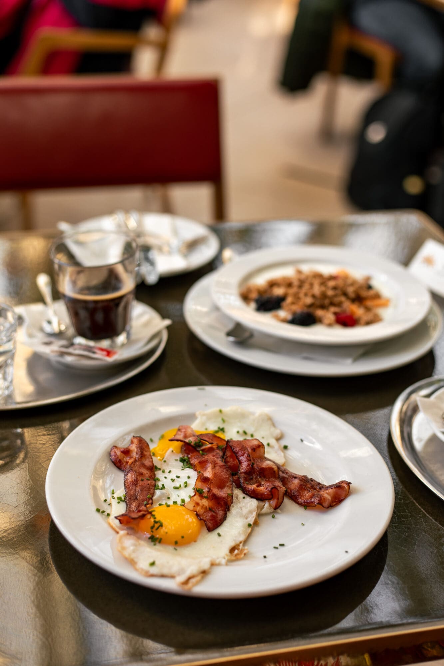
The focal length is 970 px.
> The white ceramic plate @ (x=304, y=455), length end to end?
a) 0.271 m
b) 0.442 m
a)
> What is the longest measurement of the white plate with bacon and eggs @ (x=219, y=493)?
a) 0.273 m
b) 0.579 m
a)
